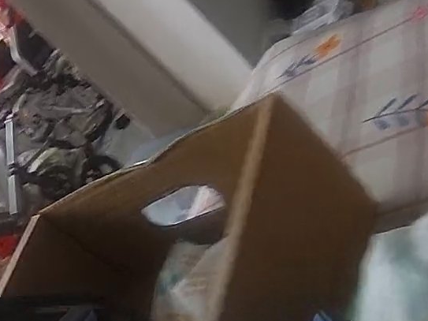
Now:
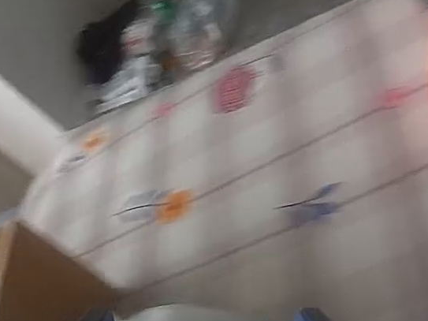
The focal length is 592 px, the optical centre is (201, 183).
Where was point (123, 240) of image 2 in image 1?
[382, 147]
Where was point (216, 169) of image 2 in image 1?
out of view
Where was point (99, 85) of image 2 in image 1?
[288, 20]
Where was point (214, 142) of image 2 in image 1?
out of view
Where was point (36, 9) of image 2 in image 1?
out of view
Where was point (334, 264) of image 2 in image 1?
out of view
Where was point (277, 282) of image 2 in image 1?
out of view
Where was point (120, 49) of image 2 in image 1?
out of view
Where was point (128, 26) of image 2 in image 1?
out of view
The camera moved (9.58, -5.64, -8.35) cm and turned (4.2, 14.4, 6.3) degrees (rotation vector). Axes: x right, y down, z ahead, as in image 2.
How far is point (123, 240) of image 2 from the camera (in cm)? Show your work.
Same point in image 1: (382, 147)
Lens distortion: too large to triangulate
Depth ≈ 55.7 cm
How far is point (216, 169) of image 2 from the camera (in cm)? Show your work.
Same point in image 1: out of view, so can't triangulate
Depth ≈ 52.8 cm
